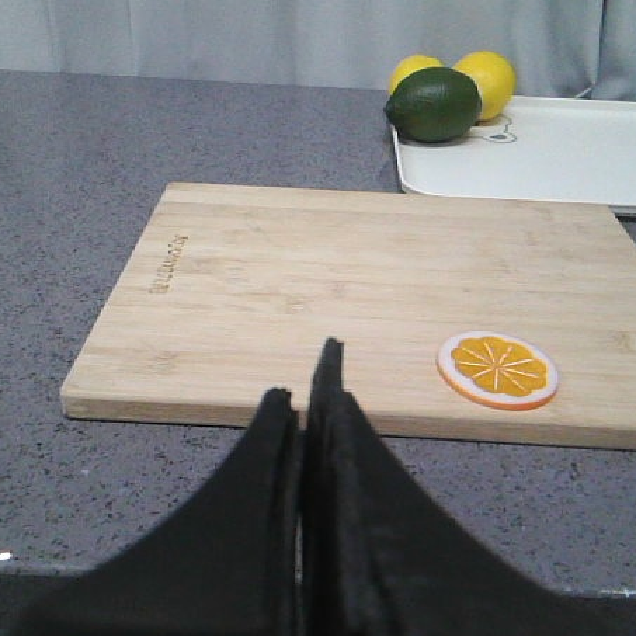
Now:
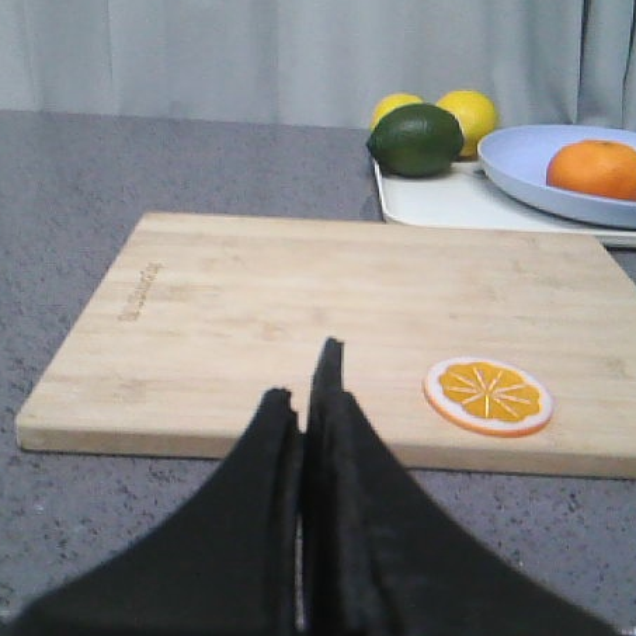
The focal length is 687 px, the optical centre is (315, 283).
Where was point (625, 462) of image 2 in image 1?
[624, 434]
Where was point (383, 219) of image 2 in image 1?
[401, 189]
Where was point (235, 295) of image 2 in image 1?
[258, 268]
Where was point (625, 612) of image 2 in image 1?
[616, 574]
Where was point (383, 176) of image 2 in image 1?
[401, 142]
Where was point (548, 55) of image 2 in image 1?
[569, 14]
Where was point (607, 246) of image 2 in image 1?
[619, 216]
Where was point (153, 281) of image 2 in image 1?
[180, 254]
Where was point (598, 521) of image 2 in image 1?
[597, 489]
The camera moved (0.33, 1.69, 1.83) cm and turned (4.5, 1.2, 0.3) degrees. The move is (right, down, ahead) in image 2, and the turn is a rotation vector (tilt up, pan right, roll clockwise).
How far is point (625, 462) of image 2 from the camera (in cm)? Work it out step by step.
Match in image 1: (624, 434)
Lens distortion: small
With the camera's turn undone = (624, 434) rotated by (-4.5, -1.2, -0.3) degrees = (614, 488)
Parallax in y = 488 − 462 = 26 px
Pixels from centre = 488 − 283 = 205 px
Depth = (focal length × move down − pixels from centre × move ahead) / parallax = (687 × 1.69 − 205 × 1.83) / 26 = (1161.03 − 375.15) / 26 = 785.88 / 26 = 30.2 cm
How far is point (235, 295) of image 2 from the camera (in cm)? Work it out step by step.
Match in image 1: (258, 268)
Lens distortion: small
With the camera's turn undone = (258, 268) rotated by (-4.5, -1.2, -0.3) degrees = (243, 322)
Parallax in y = 322 − 295 = 27 px
Pixels from centre = 322 − 283 = 39 px
Depth = (focal length × move down − pixels from centre × move ahead) / parallax = (687 × 1.69 − 39 × 1.83) / 27 = (1161.03 − 71.37) / 27 = 1089.66 / 27 = 40.4 cm
